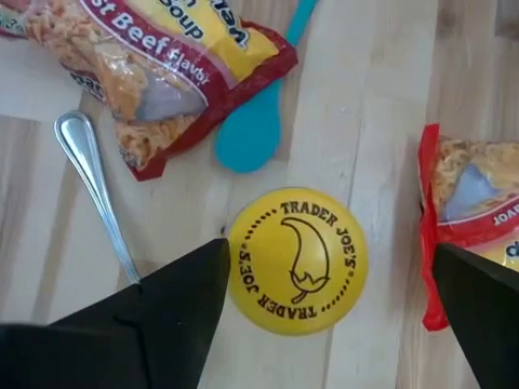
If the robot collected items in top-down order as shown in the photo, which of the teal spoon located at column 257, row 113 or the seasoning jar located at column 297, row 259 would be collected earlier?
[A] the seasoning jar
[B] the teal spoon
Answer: B
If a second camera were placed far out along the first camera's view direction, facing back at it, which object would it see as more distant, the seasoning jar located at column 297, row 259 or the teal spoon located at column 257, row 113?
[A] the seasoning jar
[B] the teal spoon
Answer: A
